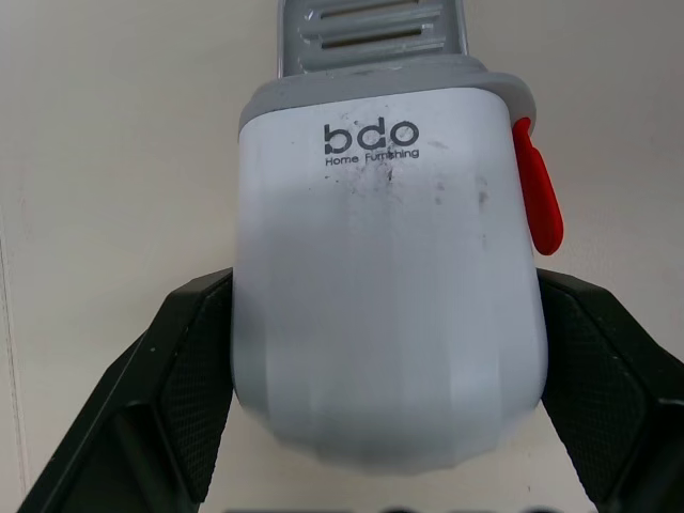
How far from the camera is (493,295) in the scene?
0.242 feet

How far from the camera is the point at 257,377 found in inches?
2.99

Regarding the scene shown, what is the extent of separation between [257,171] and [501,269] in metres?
0.053

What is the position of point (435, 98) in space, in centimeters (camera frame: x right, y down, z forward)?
(1.9, -3.2, 8.6)

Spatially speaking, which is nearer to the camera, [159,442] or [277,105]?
[159,442]

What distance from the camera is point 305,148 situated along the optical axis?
0.087 metres

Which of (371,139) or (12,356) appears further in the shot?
(12,356)

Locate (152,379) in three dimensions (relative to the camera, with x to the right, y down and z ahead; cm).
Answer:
(-2.8, 1.8, 6.0)

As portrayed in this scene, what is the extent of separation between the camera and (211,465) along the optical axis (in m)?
0.075

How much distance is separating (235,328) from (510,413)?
2.05 inches

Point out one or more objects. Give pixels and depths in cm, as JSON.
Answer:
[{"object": "red latch", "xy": [537, 204], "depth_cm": 9.3}]

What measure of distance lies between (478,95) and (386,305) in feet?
0.158

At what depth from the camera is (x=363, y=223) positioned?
3.13 inches

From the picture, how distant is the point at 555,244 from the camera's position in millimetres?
91

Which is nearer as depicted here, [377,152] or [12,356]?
[377,152]

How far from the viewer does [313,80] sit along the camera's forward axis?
92 mm

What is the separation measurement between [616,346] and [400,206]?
42mm

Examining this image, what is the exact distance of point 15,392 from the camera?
0.544 feet
